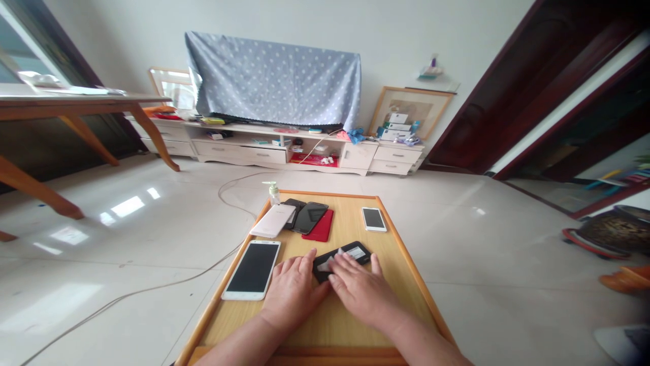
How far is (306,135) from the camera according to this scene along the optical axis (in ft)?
5.300

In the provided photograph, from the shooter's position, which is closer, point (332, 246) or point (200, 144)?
point (332, 246)

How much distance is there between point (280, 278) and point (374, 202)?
460 mm

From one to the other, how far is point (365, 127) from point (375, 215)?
1.711 meters

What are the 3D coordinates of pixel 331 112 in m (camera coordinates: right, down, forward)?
(0.049, -0.923, 1.503)

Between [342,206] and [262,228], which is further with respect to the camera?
[342,206]

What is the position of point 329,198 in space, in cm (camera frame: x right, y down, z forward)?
(1.1, 5.7, 63.8)

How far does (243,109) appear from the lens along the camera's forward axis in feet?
5.088

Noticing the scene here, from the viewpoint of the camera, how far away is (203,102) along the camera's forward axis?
1.508 metres

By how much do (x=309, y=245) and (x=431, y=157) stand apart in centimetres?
246.8

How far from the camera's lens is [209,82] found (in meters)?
1.370

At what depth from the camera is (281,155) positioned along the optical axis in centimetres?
167.8

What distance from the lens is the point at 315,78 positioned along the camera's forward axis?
135.0 cm

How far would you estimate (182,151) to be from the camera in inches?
70.33

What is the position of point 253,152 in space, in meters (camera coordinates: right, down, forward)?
(-0.740, -0.481, 1.646)

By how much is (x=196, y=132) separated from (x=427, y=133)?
251.3 cm

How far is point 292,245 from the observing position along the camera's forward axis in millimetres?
426

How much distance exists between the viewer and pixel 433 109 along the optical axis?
67.13 inches

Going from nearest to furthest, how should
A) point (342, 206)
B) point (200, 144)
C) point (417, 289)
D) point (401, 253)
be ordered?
point (417, 289) < point (401, 253) < point (342, 206) < point (200, 144)

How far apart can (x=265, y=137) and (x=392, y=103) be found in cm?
141.1

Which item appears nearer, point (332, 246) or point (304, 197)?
point (332, 246)

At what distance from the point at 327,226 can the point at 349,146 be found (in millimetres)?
1296

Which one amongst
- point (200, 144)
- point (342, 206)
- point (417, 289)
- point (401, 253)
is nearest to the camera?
point (417, 289)
